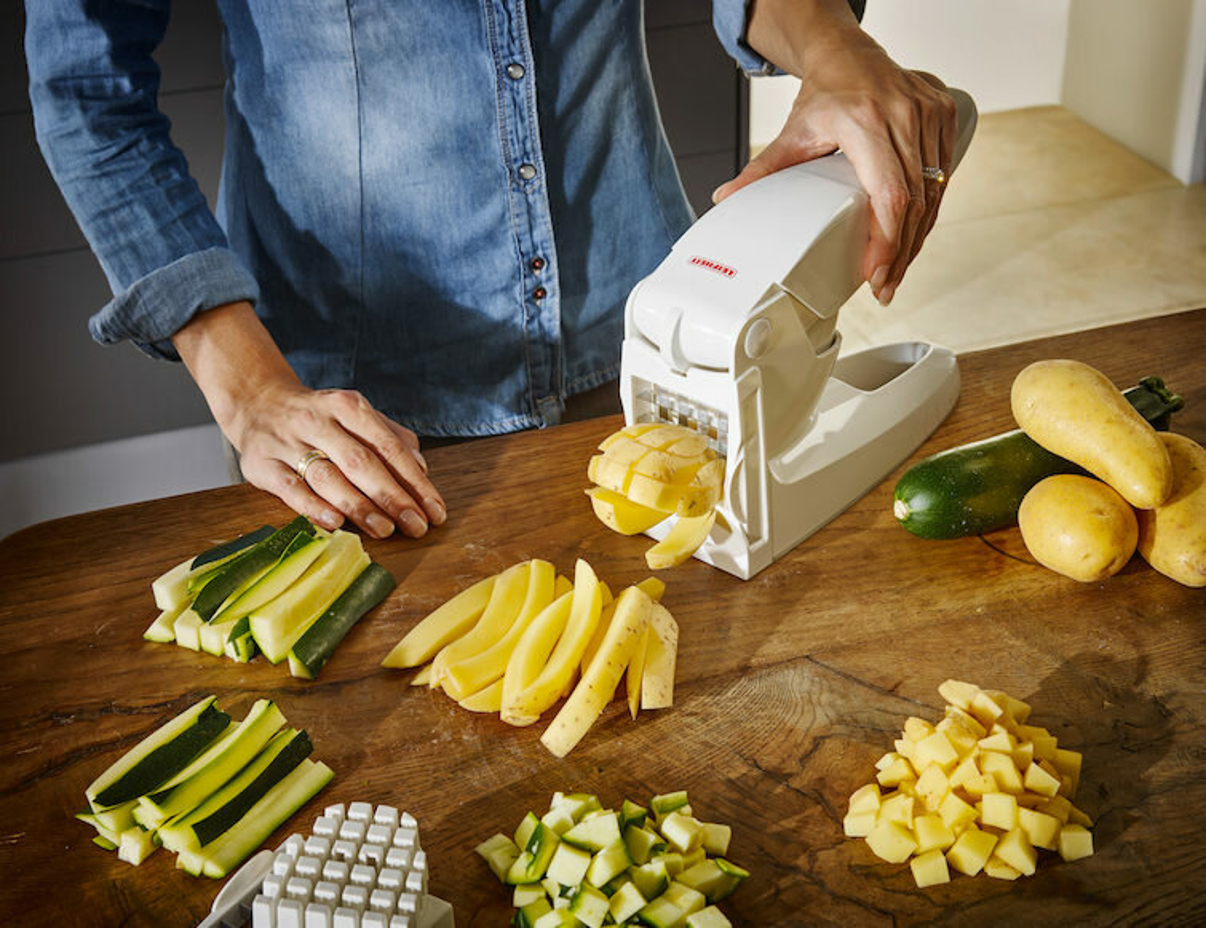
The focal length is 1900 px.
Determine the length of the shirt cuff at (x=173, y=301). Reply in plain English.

Approximately 4.0 inches.

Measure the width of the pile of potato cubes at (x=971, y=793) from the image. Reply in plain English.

Around 4.2 inches across.

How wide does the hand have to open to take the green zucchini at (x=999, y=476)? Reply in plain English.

2.0 inches or so.

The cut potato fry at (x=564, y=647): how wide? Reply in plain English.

0.5 inches wide.

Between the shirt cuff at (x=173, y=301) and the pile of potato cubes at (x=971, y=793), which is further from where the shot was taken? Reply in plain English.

I'd go with the shirt cuff.

